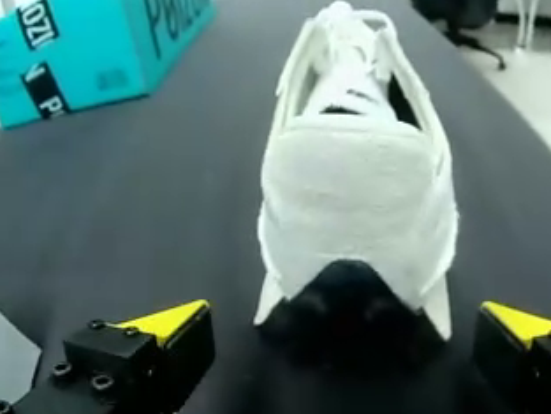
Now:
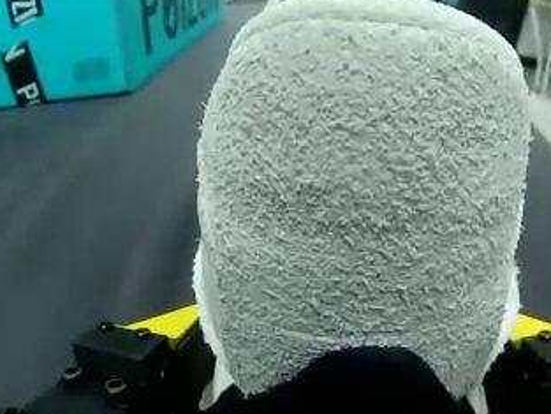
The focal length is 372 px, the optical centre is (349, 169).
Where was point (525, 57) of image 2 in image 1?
[508, 13]
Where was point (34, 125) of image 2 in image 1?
[67, 135]
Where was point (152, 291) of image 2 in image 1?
[213, 245]
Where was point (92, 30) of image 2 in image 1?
[109, 45]
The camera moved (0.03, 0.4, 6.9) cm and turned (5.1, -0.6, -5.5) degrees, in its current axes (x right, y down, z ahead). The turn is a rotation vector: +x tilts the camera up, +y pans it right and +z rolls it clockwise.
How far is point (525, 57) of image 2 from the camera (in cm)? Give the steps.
Match in image 1: (508, 13)
Lens distortion: too large to triangulate
Estimated depth: about 314.6 cm
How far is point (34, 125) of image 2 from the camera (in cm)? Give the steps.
Match in image 1: (67, 135)
Lens distortion: too large to triangulate
Estimated depth: about 27.4 cm
